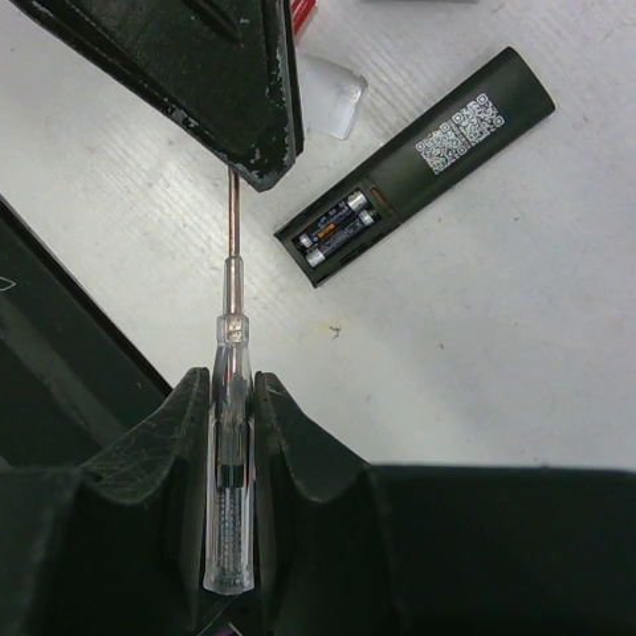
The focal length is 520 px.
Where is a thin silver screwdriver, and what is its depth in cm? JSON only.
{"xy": [231, 513], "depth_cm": 12.4}
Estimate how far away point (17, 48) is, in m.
0.317
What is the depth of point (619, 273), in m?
0.272
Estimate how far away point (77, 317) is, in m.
0.346
